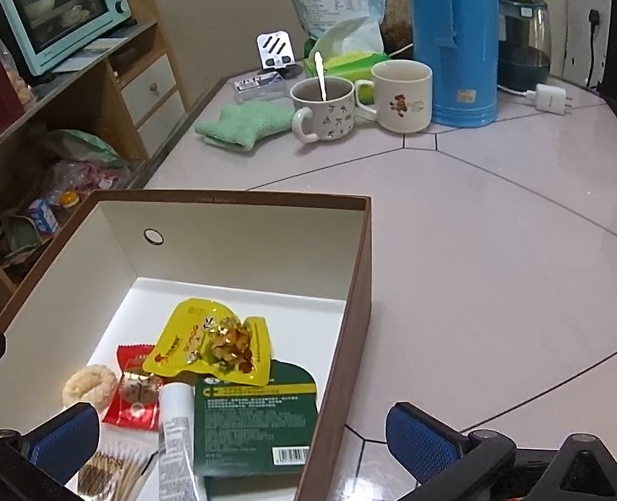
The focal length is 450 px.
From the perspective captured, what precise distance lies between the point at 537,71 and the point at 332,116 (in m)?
0.375

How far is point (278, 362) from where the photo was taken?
1.178 feet

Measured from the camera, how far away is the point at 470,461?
77 mm

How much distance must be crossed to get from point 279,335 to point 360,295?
0.366 ft

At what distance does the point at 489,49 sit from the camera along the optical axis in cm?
54.1

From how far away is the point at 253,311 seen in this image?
404mm

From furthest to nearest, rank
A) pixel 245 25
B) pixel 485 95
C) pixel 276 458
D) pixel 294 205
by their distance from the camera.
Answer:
1. pixel 245 25
2. pixel 485 95
3. pixel 294 205
4. pixel 276 458

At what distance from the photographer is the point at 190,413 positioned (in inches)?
12.22

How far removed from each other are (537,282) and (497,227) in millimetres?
82

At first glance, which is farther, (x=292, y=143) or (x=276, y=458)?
(x=292, y=143)

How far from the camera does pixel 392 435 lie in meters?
0.125

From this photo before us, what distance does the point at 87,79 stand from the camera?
1059 millimetres

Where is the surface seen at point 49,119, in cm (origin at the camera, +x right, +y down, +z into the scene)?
(-74.8, -41.1, 115.2)

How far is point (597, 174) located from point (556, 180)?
80 millimetres

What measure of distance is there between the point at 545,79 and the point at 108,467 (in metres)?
0.801

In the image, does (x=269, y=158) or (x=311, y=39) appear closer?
(x=269, y=158)

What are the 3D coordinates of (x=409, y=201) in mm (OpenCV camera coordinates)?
(114, -56, 501)

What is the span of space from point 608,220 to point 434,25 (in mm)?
322

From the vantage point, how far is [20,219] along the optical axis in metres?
0.943

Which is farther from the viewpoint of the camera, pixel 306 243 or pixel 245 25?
pixel 245 25

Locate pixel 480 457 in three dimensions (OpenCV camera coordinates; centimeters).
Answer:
(3.5, 3.9, 7.8)

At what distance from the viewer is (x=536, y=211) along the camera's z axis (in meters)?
0.474

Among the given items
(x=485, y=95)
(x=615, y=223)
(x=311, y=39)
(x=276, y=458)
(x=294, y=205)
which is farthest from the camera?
(x=311, y=39)
